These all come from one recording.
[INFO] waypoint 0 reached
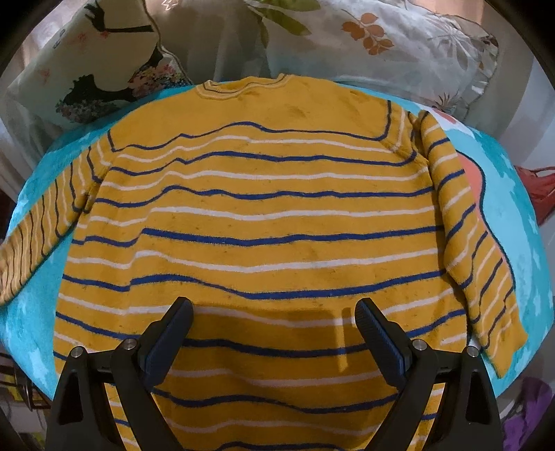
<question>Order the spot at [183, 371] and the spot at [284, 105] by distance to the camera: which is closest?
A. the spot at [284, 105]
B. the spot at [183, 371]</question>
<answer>B.</answer>
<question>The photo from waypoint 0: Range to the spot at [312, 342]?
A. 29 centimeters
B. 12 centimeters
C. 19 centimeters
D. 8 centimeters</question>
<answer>B.</answer>
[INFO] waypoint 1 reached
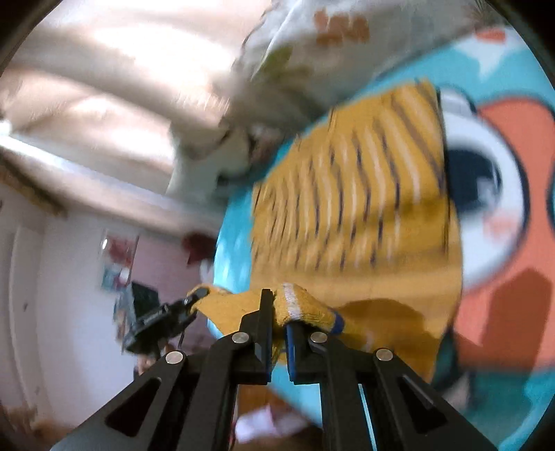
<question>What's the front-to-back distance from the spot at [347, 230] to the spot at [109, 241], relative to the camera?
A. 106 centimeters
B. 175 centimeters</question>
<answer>B.</answer>
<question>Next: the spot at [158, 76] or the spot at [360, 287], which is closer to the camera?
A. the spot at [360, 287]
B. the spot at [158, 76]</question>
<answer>A.</answer>
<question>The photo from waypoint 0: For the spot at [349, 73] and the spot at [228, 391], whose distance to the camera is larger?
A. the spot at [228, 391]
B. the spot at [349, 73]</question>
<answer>B.</answer>
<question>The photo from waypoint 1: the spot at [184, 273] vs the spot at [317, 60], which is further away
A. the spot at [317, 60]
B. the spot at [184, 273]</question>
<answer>B.</answer>
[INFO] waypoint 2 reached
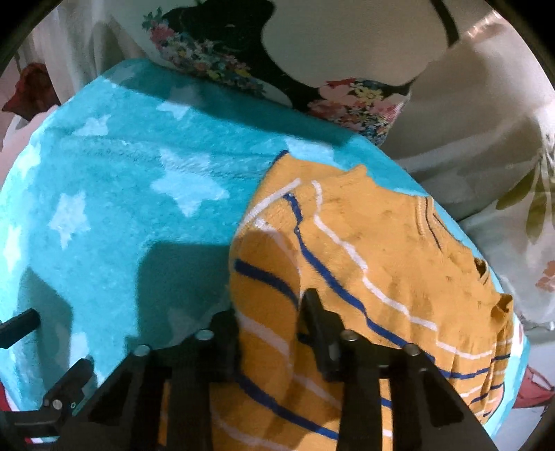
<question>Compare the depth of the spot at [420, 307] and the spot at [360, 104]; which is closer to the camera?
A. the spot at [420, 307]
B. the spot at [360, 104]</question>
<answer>A.</answer>
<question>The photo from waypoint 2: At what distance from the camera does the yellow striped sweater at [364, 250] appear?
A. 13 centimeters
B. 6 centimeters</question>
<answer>A.</answer>
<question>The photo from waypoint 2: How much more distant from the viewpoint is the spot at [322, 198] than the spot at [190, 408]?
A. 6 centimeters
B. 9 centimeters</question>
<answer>B.</answer>
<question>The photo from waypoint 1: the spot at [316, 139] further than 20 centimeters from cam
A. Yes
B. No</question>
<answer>A.</answer>
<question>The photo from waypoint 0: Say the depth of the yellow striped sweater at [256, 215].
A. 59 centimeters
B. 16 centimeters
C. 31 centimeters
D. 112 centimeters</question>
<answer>B.</answer>
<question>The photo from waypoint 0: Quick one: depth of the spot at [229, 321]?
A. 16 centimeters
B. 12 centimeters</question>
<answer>B.</answer>
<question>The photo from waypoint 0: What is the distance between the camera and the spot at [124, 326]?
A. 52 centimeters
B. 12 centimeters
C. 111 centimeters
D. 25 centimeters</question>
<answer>B.</answer>
